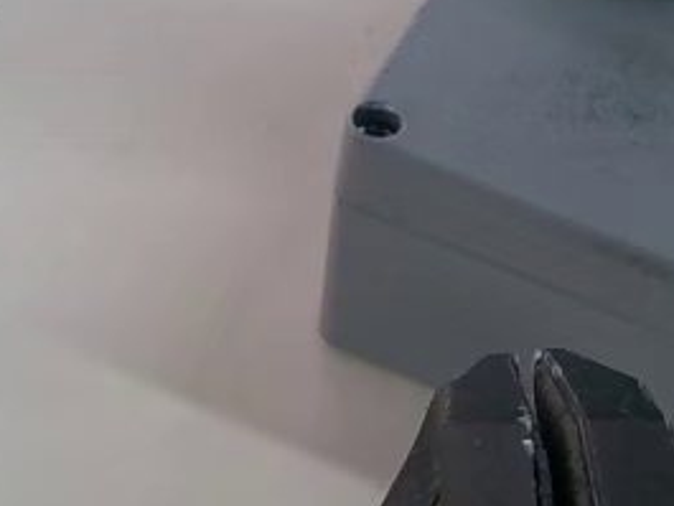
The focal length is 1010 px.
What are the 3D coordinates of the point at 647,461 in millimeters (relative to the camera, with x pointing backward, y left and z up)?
(-69, -22, -15)

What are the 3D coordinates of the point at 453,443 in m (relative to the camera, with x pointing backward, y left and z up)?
(-0.073, -0.009, -0.014)

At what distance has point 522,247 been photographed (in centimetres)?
15.4

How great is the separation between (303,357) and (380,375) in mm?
15

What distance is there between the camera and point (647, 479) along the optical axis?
0.222ft

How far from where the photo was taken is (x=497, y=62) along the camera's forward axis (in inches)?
6.58

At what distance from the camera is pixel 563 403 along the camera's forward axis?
7.8 cm

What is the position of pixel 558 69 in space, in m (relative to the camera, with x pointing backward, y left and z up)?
(-0.168, -0.037, 0.031)

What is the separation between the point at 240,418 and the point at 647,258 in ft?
0.273

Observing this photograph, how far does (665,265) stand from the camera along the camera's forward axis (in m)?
0.145

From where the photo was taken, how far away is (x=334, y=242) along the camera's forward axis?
0.170m

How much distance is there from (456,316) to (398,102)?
0.039 meters

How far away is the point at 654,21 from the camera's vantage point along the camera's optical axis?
178 millimetres

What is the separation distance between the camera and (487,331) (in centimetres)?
17.1

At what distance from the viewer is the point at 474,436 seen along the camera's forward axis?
0.074 meters
